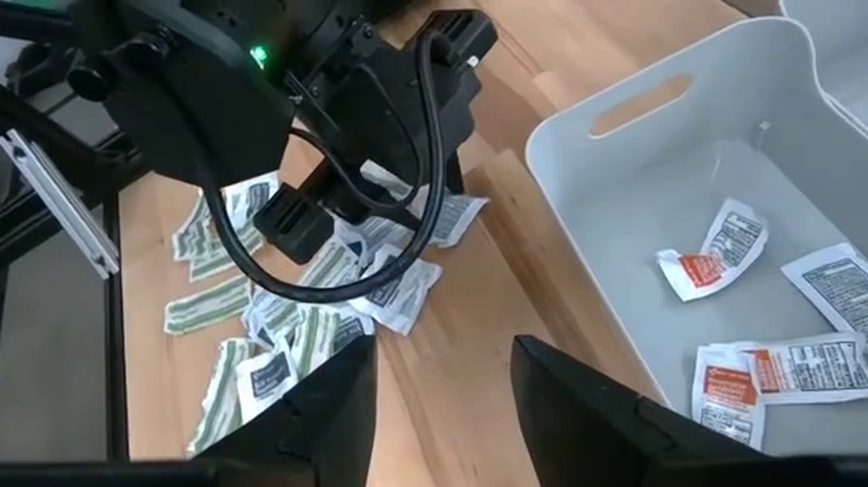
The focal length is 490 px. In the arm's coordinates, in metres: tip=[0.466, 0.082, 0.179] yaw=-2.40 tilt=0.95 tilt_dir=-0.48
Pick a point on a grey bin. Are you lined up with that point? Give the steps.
Grey bin: pixel (750, 141)
Where the gripper would land if lowered vertically: (574, 457)
Gap right in the image ≈ 0.126 m
Gap up in the image ≈ 0.163 m
Image right, in the arm's axes = (cos(yaw), sin(yaw)) = (cos(-2.40), sin(-2.40)) = (-0.737, -0.675)
Image up, in the arm's axes = (-sin(yaw), cos(yaw)) = (0.675, -0.737)
Move = gap right * image right + gap up * image up = 0.126 * (-0.737, -0.675) + 0.163 * (0.675, -0.737) = (0.017, -0.205) m
Goal = tip + move = (0.466, 0.082) + (0.017, -0.205) = (0.483, -0.123) m
Distance to move = sqrt(0.017^2 + (-0.205)^2) = 0.206 m
Lined up (within 0.02 m)? 0.206 >= 0.02, so no
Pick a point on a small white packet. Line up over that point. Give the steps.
Small white packet: pixel (834, 274)
Where the gripper would land if lowered vertically: (574, 457)
Gap right in the image ≈ 0.137 m
Gap up in the image ≈ 0.077 m
Image right, in the arm's axes = (cos(yaw), sin(yaw)) = (cos(-2.40), sin(-2.40)) = (-0.737, -0.675)
Image up, in the arm's axes = (-sin(yaw), cos(yaw)) = (0.675, -0.737)
Move = gap right * image right + gap up * image up = 0.137 * (-0.737, -0.675) + 0.077 * (0.675, -0.737) = (-0.049, -0.149) m
Goal = tip + move = (0.466, 0.082) + (-0.049, -0.149) = (0.417, -0.067) m
Distance to move = sqrt((-0.049)^2 + (-0.149)^2) = 0.157 m
Lined up to begin with (within 0.02 m)? 0.157 >= 0.02, so no
